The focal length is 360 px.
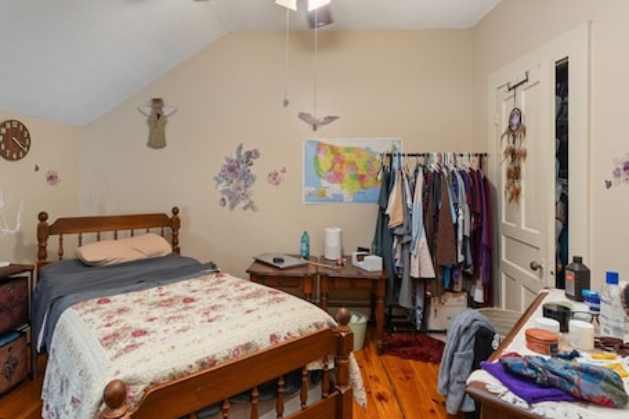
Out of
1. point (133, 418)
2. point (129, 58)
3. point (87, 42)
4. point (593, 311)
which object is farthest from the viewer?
point (129, 58)

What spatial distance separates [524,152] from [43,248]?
3427 mm

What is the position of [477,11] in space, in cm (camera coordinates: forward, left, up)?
(293, -130, 159)

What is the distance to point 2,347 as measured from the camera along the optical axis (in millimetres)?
2044

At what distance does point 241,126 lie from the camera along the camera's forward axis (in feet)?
10.9

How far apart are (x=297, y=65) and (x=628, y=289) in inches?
118

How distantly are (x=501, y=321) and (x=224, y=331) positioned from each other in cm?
190

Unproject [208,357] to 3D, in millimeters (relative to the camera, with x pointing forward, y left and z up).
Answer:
(1404, 424, -580)

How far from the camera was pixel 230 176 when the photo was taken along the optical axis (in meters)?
3.34

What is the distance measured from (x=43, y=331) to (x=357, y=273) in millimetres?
2098

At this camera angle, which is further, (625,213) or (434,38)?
(434,38)

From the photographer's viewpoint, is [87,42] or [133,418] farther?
[87,42]

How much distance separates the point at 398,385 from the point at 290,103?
96.1 inches

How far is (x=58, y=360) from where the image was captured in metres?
1.61

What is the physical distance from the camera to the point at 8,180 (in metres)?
2.47

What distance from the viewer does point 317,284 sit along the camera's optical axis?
116 inches

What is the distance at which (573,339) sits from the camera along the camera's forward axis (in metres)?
1.31

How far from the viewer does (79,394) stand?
1.30 metres

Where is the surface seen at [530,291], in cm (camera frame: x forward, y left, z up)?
(249, -140, -53)

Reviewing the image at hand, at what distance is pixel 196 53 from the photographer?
324cm

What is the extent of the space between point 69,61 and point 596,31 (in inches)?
125

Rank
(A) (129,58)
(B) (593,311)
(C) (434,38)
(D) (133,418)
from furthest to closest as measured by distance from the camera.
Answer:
(C) (434,38) → (A) (129,58) → (B) (593,311) → (D) (133,418)
